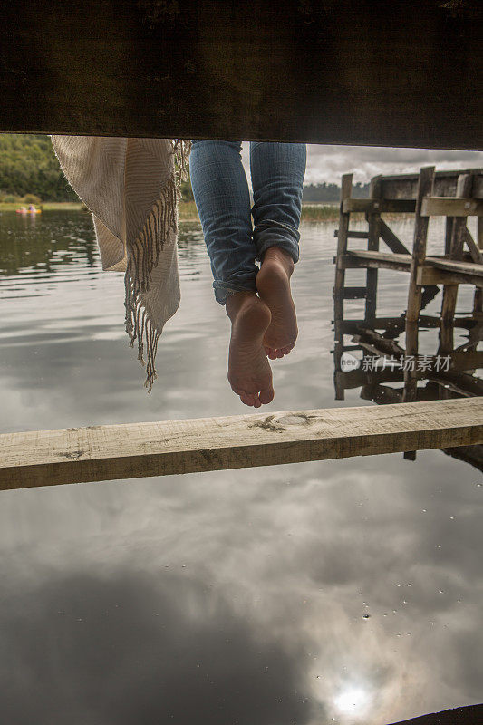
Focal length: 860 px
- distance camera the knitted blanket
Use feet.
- 6.2 feet
